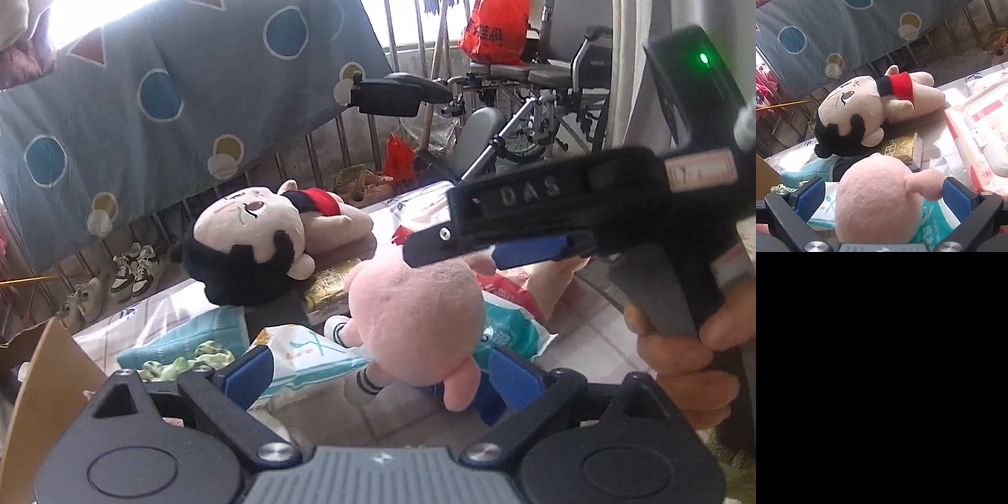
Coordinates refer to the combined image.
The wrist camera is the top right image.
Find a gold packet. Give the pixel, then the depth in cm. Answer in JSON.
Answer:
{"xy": [904, 148], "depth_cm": 32.0}

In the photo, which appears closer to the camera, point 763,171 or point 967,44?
point 763,171

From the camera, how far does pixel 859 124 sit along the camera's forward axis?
34.2cm

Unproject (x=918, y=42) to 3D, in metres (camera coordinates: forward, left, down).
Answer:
(1.417, -0.234, -0.545)

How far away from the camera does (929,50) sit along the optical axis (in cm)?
144.2

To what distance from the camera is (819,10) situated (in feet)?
4.276

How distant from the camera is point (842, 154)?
35.6 centimetres

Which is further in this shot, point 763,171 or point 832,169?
point 763,171

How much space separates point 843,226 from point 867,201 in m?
0.030

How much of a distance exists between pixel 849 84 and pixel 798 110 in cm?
166.3

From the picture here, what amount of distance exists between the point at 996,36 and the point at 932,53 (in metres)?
0.483

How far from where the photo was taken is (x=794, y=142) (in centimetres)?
178.2

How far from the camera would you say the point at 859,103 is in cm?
35.2

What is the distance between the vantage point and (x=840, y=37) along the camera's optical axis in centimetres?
140.8

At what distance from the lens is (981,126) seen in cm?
23.3

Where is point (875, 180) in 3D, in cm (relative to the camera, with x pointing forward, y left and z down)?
(16.4, 0.5, 4.0)

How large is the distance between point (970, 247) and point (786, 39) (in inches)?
67.34

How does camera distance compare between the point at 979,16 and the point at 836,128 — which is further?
the point at 979,16
